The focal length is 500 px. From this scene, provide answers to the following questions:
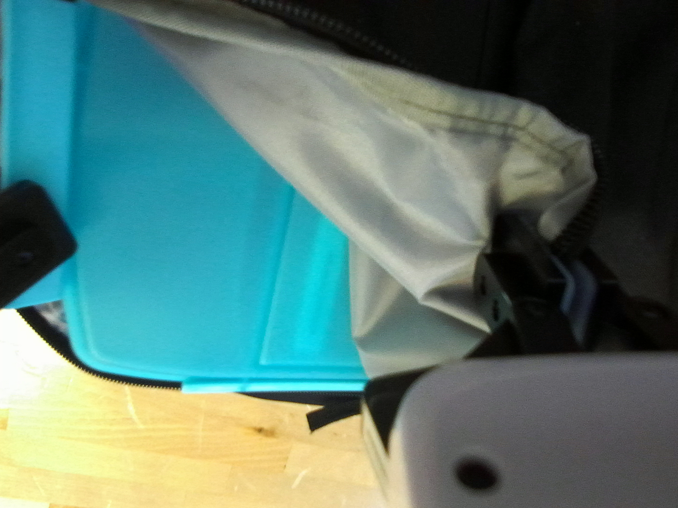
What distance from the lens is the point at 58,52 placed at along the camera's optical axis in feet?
0.51

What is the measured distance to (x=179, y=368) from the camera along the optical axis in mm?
214

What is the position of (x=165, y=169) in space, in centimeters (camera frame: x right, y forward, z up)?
(-6.3, 17.9, 3.1)

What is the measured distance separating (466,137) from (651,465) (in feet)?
0.31

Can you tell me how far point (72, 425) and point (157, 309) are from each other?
8.46 inches

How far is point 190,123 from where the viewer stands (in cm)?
17.6

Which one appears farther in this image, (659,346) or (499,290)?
(499,290)

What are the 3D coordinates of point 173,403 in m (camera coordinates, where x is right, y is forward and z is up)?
(-0.120, 0.358, -0.108)

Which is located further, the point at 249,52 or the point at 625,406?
the point at 249,52

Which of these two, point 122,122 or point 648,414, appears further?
point 122,122

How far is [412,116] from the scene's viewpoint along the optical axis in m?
0.14

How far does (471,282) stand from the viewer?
0.17 m

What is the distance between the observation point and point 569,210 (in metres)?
0.14

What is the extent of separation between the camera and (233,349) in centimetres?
21.6

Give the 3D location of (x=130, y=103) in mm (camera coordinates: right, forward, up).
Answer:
(-71, 167, 51)

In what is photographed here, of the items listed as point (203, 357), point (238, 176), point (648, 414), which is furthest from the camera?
point (203, 357)

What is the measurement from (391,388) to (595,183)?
87 mm

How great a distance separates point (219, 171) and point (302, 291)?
0.204 ft

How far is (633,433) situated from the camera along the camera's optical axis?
69mm

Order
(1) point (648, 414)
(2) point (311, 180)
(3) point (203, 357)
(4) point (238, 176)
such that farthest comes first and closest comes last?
(3) point (203, 357) → (4) point (238, 176) → (2) point (311, 180) → (1) point (648, 414)

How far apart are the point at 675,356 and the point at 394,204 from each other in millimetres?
88

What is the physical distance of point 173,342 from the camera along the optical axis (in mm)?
208

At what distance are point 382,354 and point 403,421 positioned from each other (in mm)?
128
